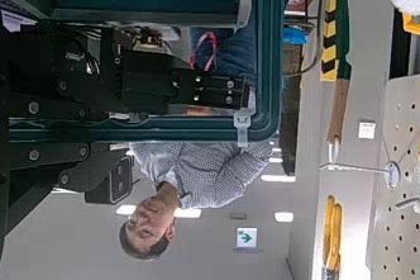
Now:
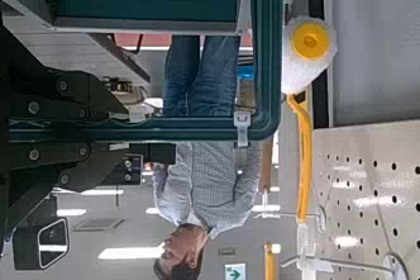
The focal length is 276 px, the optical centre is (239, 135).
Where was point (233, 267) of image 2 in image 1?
[245, 231]
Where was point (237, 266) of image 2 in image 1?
[249, 230]
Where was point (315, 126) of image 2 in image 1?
[391, 74]
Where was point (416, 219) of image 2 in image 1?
out of view
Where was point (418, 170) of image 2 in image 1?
out of view
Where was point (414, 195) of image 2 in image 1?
out of view
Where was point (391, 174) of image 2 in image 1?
out of view
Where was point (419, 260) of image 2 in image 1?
out of view
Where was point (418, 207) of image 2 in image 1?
out of view
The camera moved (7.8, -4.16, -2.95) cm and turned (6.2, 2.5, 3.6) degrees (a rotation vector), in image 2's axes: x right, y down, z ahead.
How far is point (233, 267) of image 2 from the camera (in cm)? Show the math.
Match in image 1: (245, 231)
Lens distortion: small
With the camera's turn undone = (245, 231) rotated by (-6.2, -2.5, -3.6) degrees = (240, 266)
Parallax in x = 240 - 233 = 7 px, too small to triangulate
Depth by eye ≈ 328.1 cm
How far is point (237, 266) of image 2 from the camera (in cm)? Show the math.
Match in image 1: (249, 230)
Lens distortion: small
With the camera's turn undone = (249, 230) rotated by (-6.2, -2.5, -3.6) degrees = (244, 264)
Parallax in x = 244 - 237 = 7 px, too small to triangulate
Depth by eye ≈ 330.5 cm
